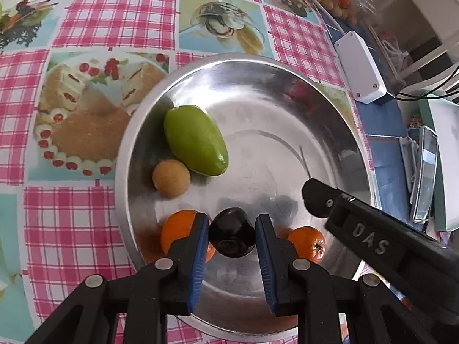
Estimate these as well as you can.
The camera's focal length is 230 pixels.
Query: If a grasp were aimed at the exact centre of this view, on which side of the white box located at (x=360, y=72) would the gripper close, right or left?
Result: Left.
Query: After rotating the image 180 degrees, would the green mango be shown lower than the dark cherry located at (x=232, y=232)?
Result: Yes.
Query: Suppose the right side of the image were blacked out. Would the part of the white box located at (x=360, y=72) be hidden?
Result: Yes.
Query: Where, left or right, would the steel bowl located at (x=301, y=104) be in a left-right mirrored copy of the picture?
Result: Left.
